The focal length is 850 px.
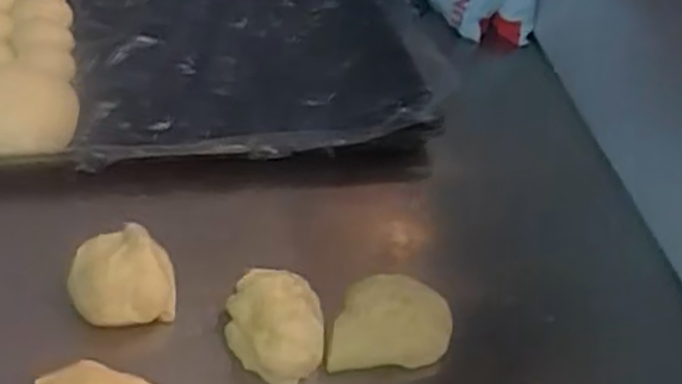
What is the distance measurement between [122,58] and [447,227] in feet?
1.66

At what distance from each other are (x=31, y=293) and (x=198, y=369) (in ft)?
0.97

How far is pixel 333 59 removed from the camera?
1.16 m

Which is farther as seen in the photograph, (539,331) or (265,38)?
(265,38)

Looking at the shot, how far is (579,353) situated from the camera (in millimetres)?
1110

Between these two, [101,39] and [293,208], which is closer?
[293,208]

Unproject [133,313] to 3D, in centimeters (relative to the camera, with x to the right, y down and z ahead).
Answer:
(-17.6, 10.3, 72.7)

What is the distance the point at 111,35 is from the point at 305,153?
0.49 metres

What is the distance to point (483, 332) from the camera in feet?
3.58

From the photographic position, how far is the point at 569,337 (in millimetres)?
1100

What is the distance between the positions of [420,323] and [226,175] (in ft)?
1.02

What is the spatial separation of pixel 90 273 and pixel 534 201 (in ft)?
1.73

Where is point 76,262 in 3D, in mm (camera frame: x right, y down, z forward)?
(-232, 62, 747)

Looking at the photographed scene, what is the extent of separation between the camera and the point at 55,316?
94.7cm

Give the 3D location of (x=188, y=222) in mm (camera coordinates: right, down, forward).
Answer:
(-166, 33, 928)

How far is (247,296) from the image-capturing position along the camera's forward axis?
2.435ft

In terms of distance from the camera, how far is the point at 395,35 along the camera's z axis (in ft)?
3.84

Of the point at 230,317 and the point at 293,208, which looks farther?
the point at 293,208

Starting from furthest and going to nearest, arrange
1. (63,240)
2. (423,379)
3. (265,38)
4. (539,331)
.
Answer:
(265,38) > (539,331) > (63,240) > (423,379)

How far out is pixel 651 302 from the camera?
42.34 inches

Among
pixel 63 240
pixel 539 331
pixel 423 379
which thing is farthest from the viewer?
pixel 539 331

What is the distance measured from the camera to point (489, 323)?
1087 mm

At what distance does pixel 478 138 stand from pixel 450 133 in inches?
1.27
